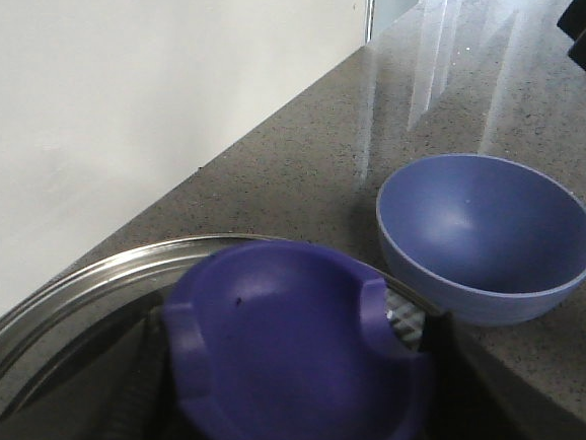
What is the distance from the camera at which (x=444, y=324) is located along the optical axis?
0.344 feet

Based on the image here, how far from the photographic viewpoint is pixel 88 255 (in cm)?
41.8

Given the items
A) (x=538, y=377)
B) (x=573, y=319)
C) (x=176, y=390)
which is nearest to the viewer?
(x=176, y=390)

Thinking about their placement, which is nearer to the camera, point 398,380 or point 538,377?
point 398,380

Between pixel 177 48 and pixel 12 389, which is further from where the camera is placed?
pixel 177 48

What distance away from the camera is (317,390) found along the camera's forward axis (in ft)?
0.371

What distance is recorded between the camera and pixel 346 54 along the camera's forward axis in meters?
0.699

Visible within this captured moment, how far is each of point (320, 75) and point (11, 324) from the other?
554mm

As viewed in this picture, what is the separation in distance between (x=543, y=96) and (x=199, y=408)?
2.086 ft

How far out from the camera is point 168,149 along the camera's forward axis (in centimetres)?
46.1

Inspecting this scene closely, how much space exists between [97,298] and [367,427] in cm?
11.9

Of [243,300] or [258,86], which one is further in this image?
[258,86]

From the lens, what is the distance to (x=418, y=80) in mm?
646

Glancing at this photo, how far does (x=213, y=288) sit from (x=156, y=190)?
1.199 feet

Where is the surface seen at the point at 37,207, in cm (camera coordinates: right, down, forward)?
(-18.3, -0.9, 36.4)

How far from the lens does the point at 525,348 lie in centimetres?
34.6

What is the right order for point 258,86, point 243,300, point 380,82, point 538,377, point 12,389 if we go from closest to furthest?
point 243,300 → point 12,389 → point 538,377 → point 258,86 → point 380,82

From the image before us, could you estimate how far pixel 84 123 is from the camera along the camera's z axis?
0.372m

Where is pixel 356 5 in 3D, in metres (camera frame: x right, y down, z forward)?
(0.086, -0.292, 0.674)

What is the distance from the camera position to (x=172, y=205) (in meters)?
0.464

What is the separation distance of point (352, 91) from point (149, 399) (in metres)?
0.575

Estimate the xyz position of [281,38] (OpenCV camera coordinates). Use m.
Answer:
(-0.013, -0.201, 0.548)
